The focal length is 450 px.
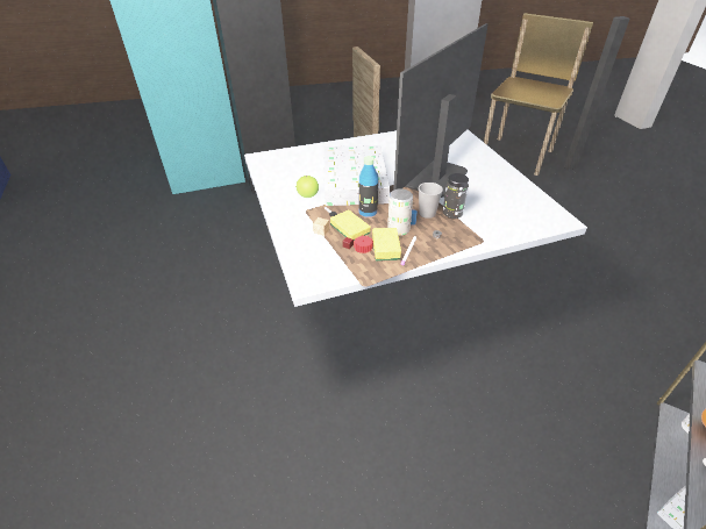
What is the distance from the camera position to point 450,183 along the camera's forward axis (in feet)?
4.227

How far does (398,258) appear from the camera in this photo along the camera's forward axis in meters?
1.215

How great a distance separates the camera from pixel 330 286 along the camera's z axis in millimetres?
1147

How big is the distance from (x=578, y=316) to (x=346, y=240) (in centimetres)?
134.8

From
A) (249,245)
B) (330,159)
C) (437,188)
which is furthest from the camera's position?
(249,245)

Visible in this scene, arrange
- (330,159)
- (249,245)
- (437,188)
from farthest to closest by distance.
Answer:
(249,245) → (330,159) → (437,188)

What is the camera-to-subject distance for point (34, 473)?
154.5 centimetres

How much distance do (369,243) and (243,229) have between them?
1484mm

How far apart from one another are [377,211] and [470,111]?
55.7 centimetres

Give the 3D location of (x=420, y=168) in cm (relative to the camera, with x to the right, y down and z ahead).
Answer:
(21.2, -30.3, 140.0)

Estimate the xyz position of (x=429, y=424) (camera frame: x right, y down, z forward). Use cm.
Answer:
(28.5, 58.9, 164.9)

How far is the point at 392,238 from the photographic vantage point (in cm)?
123.6

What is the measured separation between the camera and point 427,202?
4.331ft

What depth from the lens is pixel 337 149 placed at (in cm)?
157.8

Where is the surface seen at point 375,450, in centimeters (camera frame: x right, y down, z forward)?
(8.0, 65.2, 158.1)

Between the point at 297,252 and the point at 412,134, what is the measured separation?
463 mm

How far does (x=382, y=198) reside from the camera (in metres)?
1.409

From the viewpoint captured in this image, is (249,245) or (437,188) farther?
(249,245)

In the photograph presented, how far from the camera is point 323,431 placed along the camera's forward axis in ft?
5.371

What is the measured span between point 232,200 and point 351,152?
1.428 metres

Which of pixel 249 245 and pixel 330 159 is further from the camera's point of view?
pixel 249 245

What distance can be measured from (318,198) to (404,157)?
0.328m
